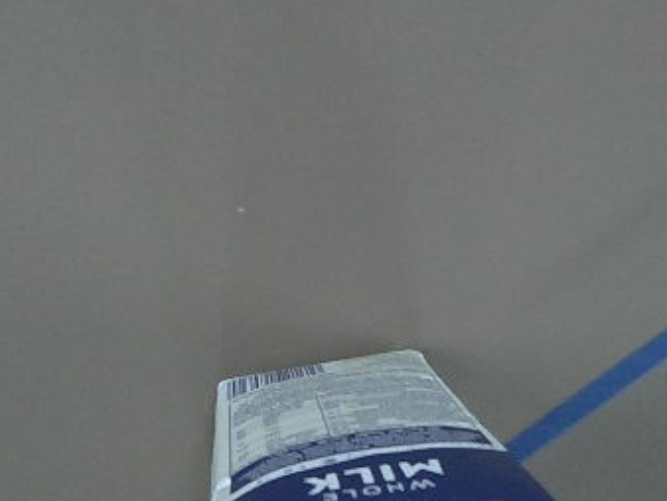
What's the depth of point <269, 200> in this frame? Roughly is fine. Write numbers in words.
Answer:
Thirty-one centimetres.
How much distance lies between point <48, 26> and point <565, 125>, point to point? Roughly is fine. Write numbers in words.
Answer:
Seventeen centimetres.
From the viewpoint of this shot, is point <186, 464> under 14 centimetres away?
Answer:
No.
